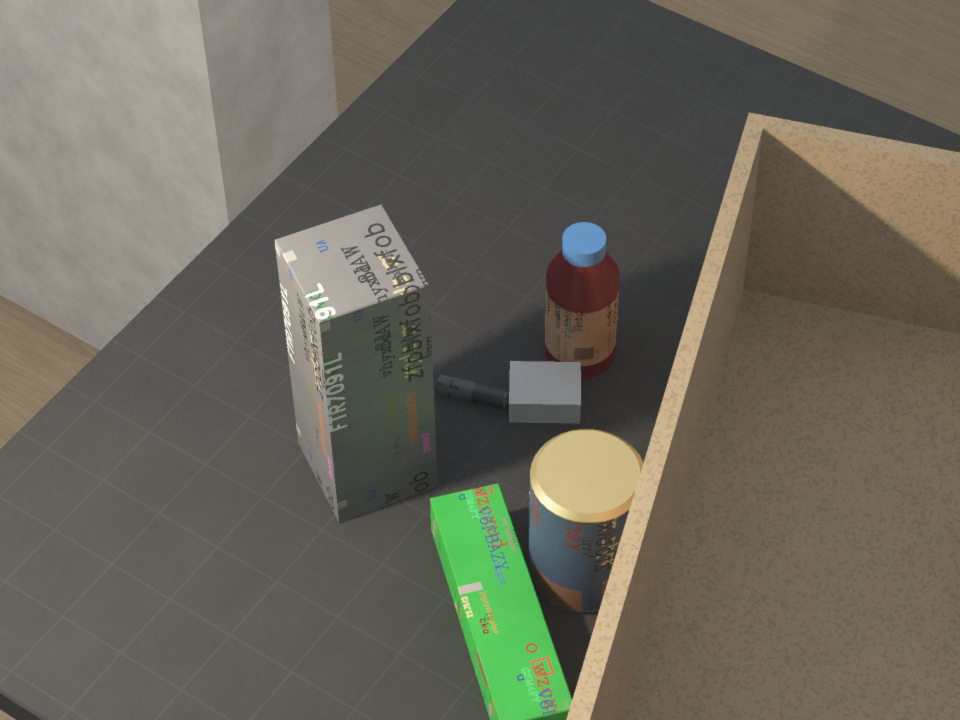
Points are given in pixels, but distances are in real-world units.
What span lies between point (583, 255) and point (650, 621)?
0.252 m

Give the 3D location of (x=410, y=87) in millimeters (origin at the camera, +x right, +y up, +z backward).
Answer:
(-56, 220, -1811)

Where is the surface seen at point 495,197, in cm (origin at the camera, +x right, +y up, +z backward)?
(1.2, 12.6, -173.2)

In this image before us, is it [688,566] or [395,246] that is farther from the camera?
[688,566]

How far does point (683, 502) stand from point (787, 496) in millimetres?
72

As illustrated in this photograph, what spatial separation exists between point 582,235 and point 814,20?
5.690ft

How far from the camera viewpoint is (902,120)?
1.782m

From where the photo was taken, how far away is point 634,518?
4.361 ft

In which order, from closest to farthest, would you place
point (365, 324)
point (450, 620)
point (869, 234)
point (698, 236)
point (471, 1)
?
point (365, 324)
point (450, 620)
point (869, 234)
point (698, 236)
point (471, 1)

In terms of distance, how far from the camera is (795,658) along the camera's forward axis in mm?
1461

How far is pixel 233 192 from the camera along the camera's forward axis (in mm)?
2394

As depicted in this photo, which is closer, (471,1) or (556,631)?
(556,631)

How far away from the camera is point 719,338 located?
1551 mm

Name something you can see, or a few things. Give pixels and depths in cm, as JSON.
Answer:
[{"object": "can", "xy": [579, 514], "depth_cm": 140.6}, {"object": "block", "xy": [544, 392], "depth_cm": 158.1}]

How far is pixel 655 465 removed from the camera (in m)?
1.354

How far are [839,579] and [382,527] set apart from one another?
311 mm

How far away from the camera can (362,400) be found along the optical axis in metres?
1.448

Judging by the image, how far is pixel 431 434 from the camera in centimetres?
150.8
